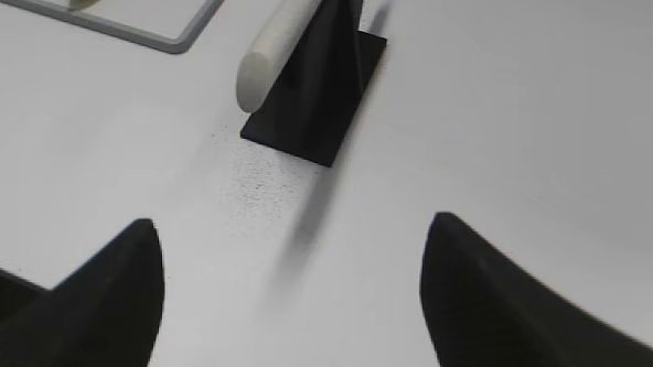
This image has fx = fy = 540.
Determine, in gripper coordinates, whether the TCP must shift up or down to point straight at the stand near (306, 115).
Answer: down
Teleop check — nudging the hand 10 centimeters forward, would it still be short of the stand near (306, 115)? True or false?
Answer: true
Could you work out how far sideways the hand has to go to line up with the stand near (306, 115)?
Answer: right: 1.2 centimeters
